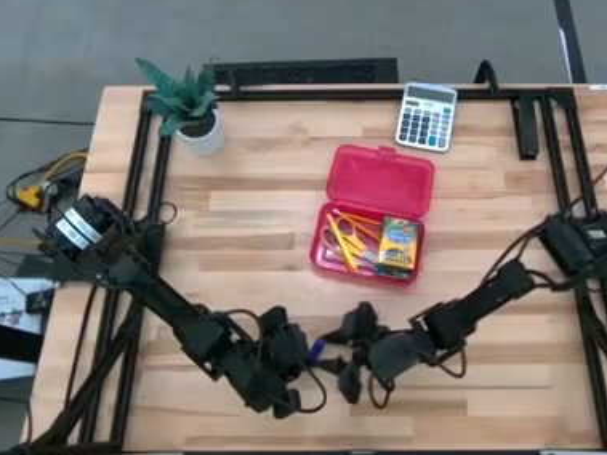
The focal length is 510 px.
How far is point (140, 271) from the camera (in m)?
0.666
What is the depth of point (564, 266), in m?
0.691
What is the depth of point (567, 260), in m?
0.686
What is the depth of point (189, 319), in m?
0.743
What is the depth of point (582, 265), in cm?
68.6
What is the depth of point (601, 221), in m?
0.886
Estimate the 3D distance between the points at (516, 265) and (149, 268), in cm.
49.8
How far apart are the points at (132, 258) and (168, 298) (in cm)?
8.2
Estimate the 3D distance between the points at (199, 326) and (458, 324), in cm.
39.6
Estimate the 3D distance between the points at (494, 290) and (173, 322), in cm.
46.0
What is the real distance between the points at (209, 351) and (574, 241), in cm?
55.3
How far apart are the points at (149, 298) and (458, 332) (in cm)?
46.1
